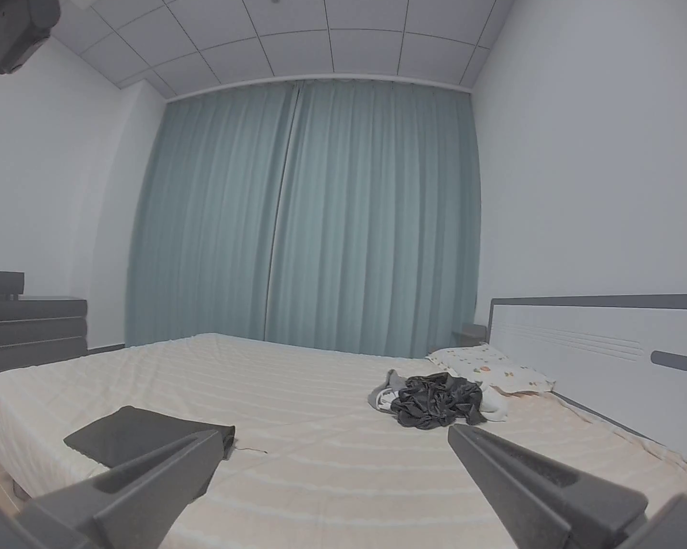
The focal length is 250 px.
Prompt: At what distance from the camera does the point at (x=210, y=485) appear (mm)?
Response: 287mm.

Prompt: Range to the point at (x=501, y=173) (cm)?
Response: About 162.5cm from the camera.

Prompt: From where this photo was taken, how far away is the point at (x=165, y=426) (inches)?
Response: Roughly 15.8in.

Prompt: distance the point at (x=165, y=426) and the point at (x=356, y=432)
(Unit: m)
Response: Approximately 0.463m.

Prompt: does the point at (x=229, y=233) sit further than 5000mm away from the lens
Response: No.

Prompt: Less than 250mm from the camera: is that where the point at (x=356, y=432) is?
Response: No.

